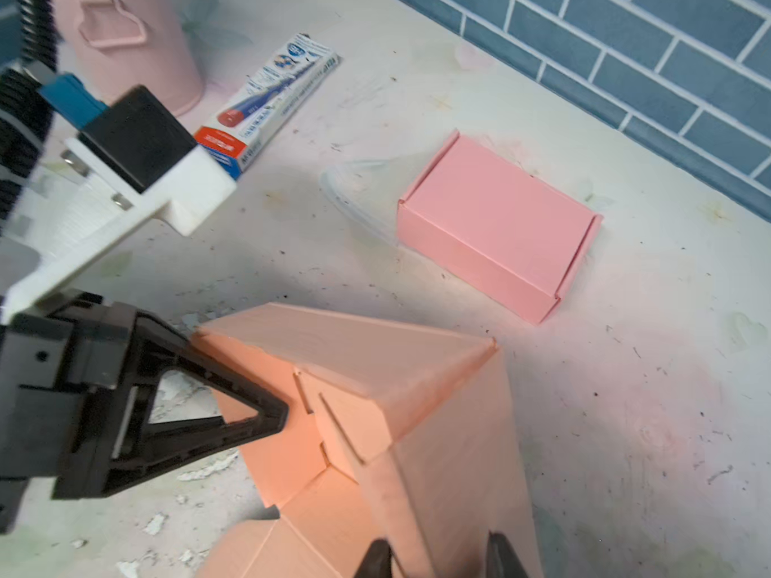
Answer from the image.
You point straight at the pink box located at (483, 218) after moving 4.5 centimeters right and 2.7 centimeters up.
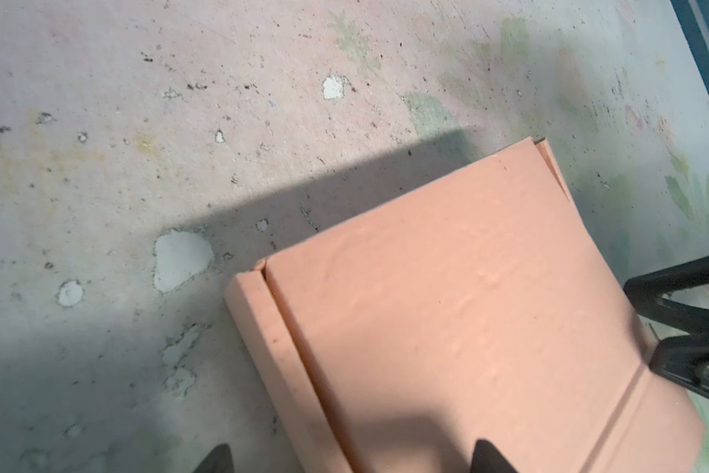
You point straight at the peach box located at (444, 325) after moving 3.1 centimeters right and 1.7 centimeters up.
